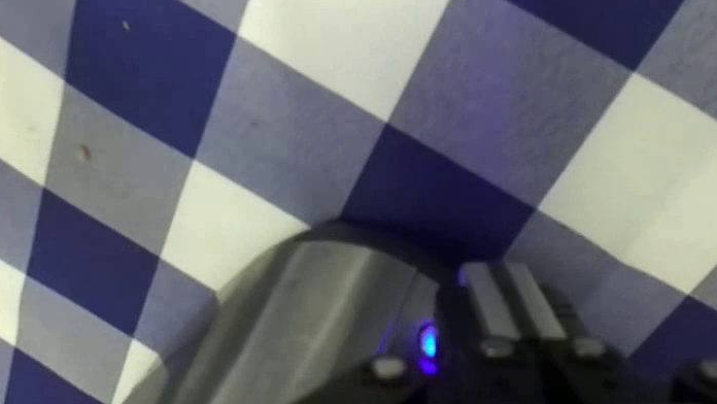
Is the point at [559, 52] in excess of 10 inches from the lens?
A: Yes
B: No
B: No
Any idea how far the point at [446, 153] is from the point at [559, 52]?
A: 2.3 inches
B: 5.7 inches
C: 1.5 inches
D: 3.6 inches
C: 1.5 inches
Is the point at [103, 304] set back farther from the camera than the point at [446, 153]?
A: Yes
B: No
A: Yes
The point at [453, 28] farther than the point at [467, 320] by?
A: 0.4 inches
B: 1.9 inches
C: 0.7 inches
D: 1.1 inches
D: 1.1 inches
